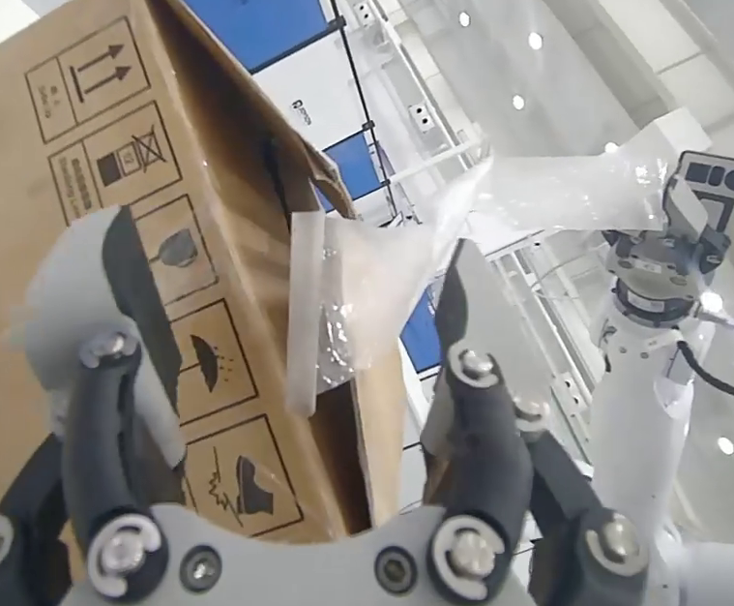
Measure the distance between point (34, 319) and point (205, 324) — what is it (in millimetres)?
64

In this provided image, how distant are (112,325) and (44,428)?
3.97 inches

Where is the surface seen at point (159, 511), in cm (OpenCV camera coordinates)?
(-2.9, 3.0, 6.6)

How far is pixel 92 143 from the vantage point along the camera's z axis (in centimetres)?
14.9

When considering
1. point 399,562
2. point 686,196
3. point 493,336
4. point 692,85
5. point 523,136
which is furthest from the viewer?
point 523,136

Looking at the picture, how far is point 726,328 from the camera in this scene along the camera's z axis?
44.0 centimetres

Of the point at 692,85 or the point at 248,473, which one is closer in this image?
the point at 248,473

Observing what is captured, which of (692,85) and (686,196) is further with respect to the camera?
(692,85)

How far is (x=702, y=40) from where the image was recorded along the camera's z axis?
14.530 feet

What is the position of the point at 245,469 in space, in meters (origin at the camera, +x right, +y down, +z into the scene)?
(-0.037, 0.051, 0.143)

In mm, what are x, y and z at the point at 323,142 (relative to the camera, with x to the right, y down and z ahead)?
(-364, -1404, 3931)

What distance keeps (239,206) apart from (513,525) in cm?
13.5

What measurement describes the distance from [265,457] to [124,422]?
0.237 feet

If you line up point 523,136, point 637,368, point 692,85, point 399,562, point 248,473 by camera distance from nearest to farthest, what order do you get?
1. point 399,562
2. point 248,473
3. point 637,368
4. point 692,85
5. point 523,136

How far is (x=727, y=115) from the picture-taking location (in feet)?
14.72

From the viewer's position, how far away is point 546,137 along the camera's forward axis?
6.21 meters

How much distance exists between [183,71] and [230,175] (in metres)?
0.04

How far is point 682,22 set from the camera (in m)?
4.46

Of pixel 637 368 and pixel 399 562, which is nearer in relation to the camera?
pixel 399 562

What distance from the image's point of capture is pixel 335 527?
0.463 feet

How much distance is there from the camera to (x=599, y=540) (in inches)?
3.08

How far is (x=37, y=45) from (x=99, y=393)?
0.536 feet

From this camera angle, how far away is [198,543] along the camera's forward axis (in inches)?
2.47
